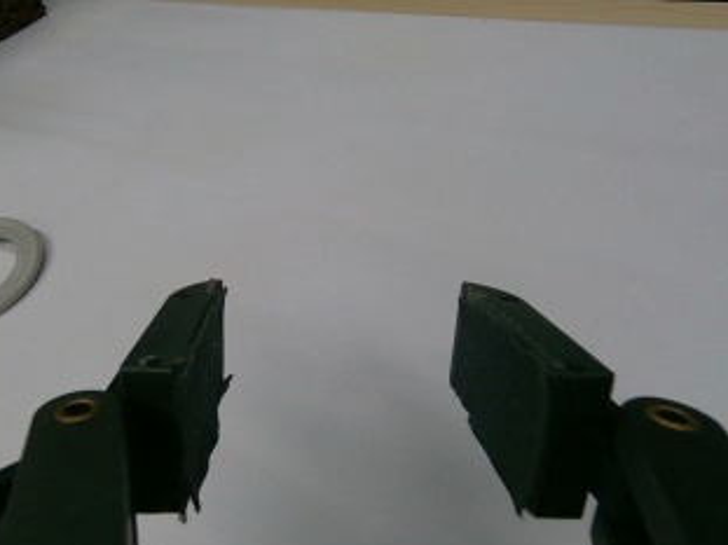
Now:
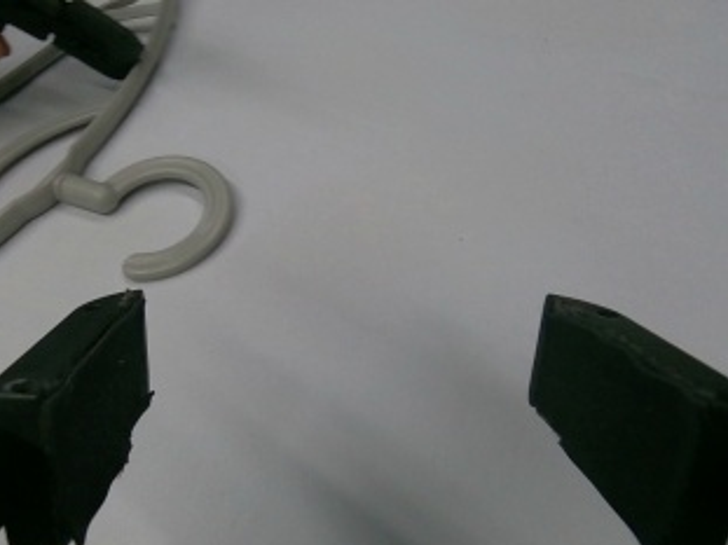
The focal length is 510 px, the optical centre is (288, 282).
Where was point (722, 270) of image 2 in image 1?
[536, 251]
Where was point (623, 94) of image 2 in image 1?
[456, 114]
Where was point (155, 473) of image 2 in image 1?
hidden
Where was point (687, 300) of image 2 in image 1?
[509, 280]
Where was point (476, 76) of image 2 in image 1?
[334, 113]
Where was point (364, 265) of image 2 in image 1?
hidden
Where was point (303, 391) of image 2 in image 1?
hidden
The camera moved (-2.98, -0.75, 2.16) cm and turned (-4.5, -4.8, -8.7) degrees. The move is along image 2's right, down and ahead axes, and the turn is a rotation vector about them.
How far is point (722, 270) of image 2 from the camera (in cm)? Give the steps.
Match in image 1: (536, 251)
Lens distortion: small
Corrected for the turn = (536, 251) rotated by (4.5, 4.8, 8.7) degrees = (598, 252)
Disparity in x = 598 - 722 = -124 px
Pixels from centre = 598 - 288 = 310 px
Depth = (focal length * move right - pixels from centre * move ahead) / disparity = (510 * (-2.98) - 310 * 2.16) / (-124) = (-1519.8 - 669.6) / (-124) = -2189.4 / (-124) = 17.7 cm
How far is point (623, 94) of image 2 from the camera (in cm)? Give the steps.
Match in image 1: (456, 114)
Lens distortion: small
Corrected for the turn = (456, 114) rotated by (4.5, 4.8, 8.7) degrees = (539, 95)
Disparity in x = 539 - 623 = -84 px
Pixels from centre = 539 - 288 = 251 px
Depth = (focal length * move right - pixels from centre * move ahead) / disparity = (510 * (-2.98) - 251 * 2.16) / (-84) = (-1519.8 - 542.16) / (-84) = -2061.96 / (-84) = 24.5 cm
